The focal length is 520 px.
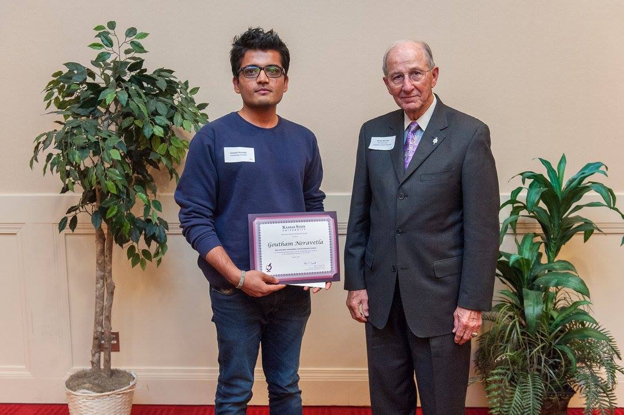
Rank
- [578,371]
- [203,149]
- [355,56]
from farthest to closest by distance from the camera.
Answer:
[355,56] > [578,371] > [203,149]

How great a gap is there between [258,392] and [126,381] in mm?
739

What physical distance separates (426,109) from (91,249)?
207 centimetres

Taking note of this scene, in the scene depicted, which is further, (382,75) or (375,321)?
(382,75)

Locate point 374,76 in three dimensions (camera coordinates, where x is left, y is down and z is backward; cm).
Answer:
(-33, -71, -280)

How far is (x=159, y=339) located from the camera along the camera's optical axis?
2.99 m

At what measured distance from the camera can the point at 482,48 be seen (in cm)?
274

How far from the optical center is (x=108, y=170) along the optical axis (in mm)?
2348

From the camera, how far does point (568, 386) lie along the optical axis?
8.13 feet

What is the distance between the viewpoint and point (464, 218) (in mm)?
1789

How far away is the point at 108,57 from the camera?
240 centimetres

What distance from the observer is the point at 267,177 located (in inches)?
72.4

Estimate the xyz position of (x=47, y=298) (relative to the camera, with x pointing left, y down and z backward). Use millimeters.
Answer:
(1523, 526, -2977)

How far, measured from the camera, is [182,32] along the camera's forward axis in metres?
2.81

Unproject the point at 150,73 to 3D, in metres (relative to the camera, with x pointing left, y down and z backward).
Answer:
(0.89, -0.74, -2.84)

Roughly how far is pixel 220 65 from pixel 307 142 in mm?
1079

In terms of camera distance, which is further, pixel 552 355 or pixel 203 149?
pixel 552 355

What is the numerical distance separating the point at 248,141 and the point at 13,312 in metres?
2.06

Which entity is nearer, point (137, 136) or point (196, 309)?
point (137, 136)

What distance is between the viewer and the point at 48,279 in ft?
9.73

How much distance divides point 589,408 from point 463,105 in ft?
5.14

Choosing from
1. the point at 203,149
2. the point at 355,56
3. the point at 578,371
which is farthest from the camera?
the point at 355,56

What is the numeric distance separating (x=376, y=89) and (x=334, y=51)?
1.01ft
